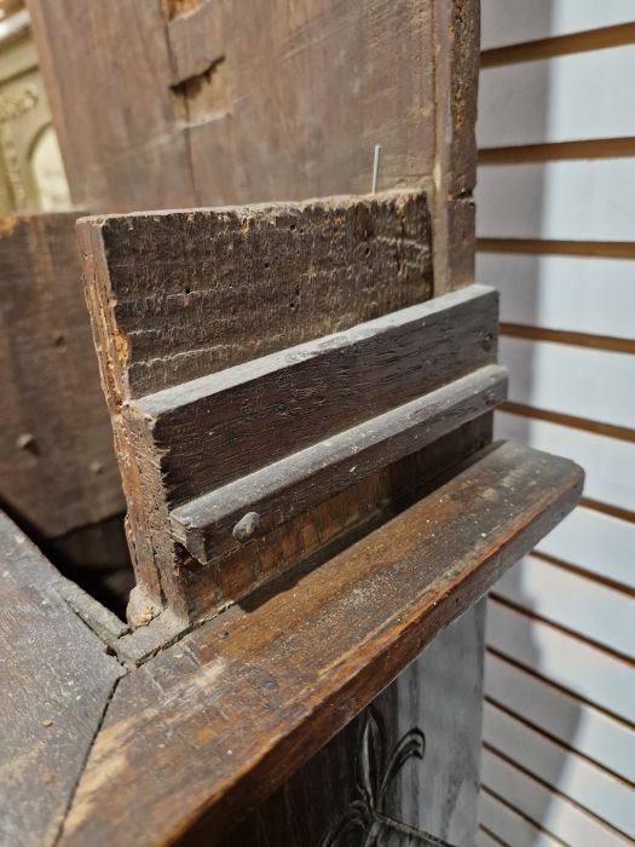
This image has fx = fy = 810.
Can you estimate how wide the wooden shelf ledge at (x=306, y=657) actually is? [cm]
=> Somewhere near 7.0 cm.
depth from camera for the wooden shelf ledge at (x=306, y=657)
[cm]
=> Roughly 36.2 cm from the viewpoint.
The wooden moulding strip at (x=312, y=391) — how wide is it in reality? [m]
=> I'd say 0.047 m.
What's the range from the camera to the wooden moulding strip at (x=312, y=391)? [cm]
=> That's 40.4 cm.
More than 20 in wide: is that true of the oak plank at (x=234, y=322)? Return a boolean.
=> False
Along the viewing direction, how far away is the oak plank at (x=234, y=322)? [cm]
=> 38.5 cm from the camera.
